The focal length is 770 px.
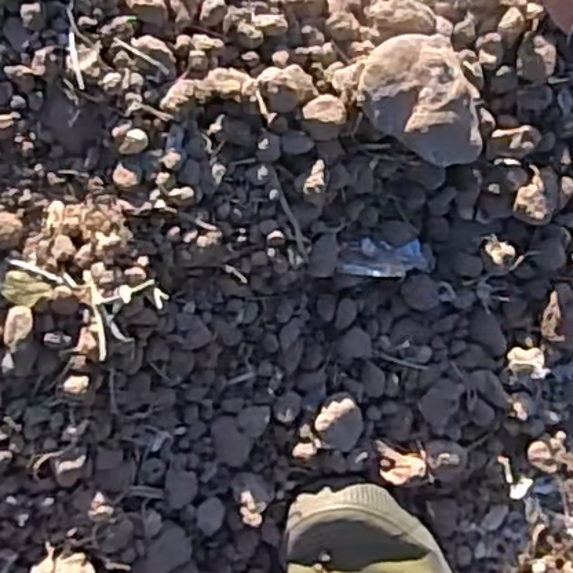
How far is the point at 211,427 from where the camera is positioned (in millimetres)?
482

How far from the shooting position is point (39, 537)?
46.2 centimetres

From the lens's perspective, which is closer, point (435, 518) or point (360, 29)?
point (360, 29)

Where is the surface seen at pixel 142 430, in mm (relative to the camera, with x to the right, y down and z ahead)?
(-83, 81, 462)

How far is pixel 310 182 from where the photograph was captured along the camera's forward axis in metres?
0.43

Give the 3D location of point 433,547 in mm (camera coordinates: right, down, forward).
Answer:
(95, 166, 518)

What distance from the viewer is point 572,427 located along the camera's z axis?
52.3 cm

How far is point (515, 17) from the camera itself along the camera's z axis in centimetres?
44.5

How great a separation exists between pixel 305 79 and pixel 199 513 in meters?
0.27

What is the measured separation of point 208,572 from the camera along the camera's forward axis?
1.682 feet

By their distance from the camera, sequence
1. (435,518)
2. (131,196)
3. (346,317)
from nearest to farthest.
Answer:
(131,196) < (346,317) < (435,518)

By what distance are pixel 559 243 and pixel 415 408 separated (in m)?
0.14

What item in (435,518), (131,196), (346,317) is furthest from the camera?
(435,518)

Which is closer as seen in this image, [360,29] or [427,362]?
[360,29]

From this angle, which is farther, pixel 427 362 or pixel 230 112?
pixel 427 362

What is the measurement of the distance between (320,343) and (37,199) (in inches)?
7.55

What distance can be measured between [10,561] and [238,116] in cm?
28.2

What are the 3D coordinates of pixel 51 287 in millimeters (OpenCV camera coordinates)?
(-123, -1, 411)

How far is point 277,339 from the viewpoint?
476 mm

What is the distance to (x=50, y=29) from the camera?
390 mm

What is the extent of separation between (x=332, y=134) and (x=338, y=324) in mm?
123

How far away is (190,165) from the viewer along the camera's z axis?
0.41 metres

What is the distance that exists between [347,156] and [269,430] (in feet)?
0.59
